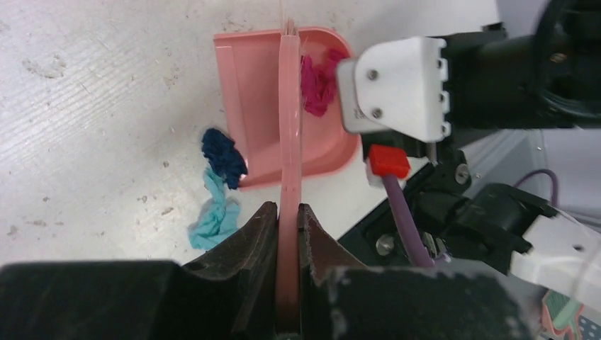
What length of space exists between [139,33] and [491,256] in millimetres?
391

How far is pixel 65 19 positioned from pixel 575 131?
687 millimetres

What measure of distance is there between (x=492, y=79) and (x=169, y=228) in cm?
28.6

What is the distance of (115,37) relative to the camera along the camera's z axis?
24.4cm

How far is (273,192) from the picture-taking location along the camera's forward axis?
1.095ft

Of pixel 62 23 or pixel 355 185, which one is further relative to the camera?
pixel 355 185

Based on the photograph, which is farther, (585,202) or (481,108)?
(585,202)

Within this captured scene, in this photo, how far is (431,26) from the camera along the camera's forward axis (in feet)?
1.255

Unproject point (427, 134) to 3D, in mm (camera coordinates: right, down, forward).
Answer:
(68, -21, 162)

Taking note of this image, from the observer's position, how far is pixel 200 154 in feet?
0.958

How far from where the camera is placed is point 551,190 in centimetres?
60.0

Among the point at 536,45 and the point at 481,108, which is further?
the point at 481,108

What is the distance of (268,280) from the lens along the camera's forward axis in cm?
9.3

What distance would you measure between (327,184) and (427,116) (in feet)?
0.693

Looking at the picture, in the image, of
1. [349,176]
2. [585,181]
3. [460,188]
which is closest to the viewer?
[349,176]

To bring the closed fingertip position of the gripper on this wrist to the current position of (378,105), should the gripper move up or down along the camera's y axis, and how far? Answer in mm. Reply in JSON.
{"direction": "up", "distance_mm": 53}

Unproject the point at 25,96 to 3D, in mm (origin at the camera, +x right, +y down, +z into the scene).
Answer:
(-205, -58, 227)

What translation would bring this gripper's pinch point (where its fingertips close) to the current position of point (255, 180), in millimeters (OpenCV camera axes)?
(-39, -10, 167)

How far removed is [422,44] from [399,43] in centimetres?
1.1

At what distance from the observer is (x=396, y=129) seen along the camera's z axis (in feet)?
0.531

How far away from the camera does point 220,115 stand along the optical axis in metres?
0.292

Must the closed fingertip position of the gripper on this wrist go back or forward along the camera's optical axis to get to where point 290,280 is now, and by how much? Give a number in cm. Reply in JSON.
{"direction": "back", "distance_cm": 4.9}

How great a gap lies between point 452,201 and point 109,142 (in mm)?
376

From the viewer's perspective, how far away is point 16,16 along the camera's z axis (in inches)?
8.52

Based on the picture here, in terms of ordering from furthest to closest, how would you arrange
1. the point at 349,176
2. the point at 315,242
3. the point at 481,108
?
the point at 349,176, the point at 481,108, the point at 315,242

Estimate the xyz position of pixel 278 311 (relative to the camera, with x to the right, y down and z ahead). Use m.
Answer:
(-0.006, 0.043, 0.095)

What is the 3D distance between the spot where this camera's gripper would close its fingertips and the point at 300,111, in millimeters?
48
